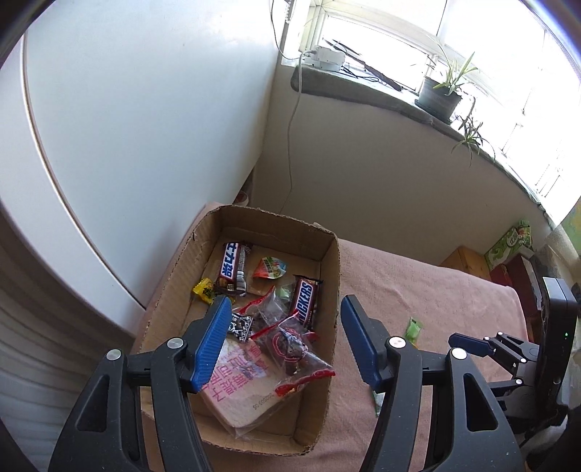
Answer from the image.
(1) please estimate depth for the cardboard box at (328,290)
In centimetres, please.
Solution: 25.8 cm
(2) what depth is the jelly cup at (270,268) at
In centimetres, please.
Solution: 27.5 cm
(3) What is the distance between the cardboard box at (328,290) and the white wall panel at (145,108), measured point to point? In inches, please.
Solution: 10.9 in
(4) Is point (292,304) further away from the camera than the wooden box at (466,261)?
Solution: no
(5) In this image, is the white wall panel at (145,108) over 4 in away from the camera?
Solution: yes
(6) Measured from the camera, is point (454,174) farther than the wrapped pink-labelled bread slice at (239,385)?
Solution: yes
